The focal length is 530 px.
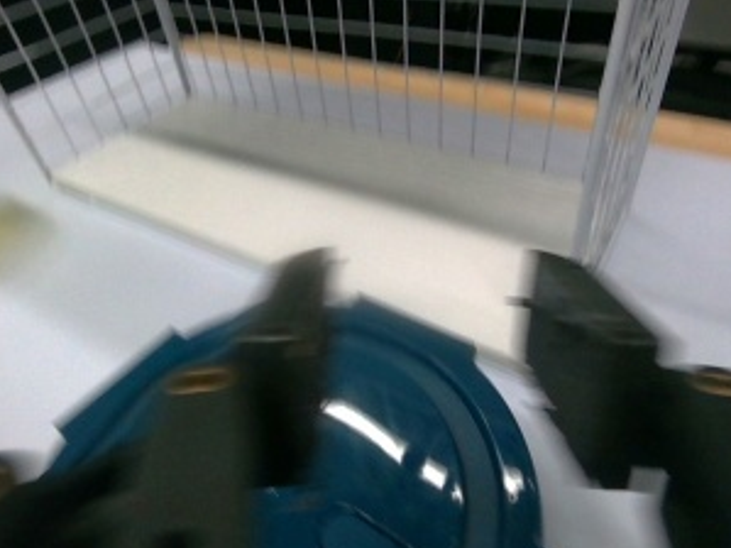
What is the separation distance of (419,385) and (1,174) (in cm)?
43.8

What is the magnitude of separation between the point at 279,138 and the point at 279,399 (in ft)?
1.216

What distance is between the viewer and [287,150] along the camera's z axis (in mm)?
405

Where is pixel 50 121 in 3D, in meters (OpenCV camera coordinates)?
(-0.308, -0.150, 0.521)

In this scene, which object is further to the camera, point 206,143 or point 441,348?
point 206,143

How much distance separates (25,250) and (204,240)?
0.132 metres

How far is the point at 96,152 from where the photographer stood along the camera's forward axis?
1.421ft

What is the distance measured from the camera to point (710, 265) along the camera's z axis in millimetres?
291

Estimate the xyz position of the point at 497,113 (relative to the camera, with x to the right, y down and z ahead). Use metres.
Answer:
(0.108, -0.131, 0.431)

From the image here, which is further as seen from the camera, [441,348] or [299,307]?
[441,348]

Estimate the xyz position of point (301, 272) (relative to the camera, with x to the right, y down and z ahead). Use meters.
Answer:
(-0.011, 0.000, 0.095)

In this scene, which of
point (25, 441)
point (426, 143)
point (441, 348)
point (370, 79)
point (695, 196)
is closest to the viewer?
point (441, 348)

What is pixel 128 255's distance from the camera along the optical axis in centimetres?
35.0

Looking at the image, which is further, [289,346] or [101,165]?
[101,165]

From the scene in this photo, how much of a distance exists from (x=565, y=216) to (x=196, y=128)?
30.7cm

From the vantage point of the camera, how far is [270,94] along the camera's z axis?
49.4cm

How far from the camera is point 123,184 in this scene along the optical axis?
1.288 feet

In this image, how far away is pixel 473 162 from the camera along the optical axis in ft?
1.205

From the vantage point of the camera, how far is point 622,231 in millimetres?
320

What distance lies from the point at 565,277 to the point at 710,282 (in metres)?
0.245

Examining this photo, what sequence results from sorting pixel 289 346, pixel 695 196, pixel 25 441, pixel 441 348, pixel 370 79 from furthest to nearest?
pixel 370 79 > pixel 695 196 > pixel 25 441 > pixel 441 348 > pixel 289 346

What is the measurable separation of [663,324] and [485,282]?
0.091 metres

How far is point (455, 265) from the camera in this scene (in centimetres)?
29.2
